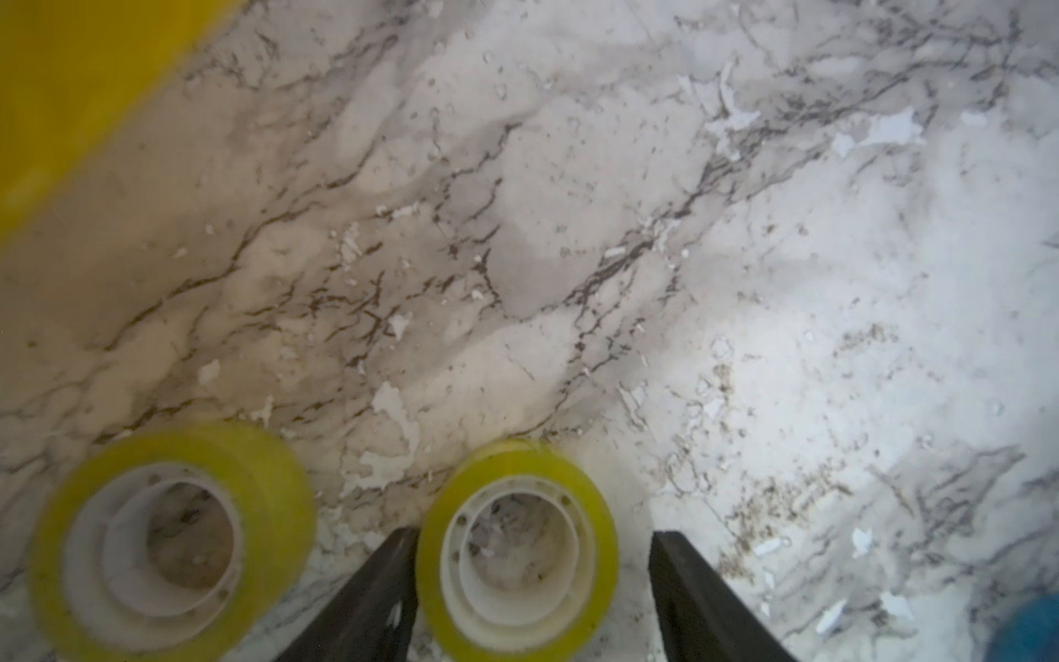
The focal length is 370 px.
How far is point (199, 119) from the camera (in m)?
0.10
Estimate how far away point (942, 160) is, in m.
0.12
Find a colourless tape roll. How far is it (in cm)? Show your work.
Position in the image: (535, 622)
Edge pixels: (417, 550), (617, 550)
Apparent span = 617 - 417 = 200 px
Physical span ≈ 4.8 cm
Distance = focal length * physical span / apparent span = 370 * 4.8 / 200 = 8.9 cm
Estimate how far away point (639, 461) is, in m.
0.10
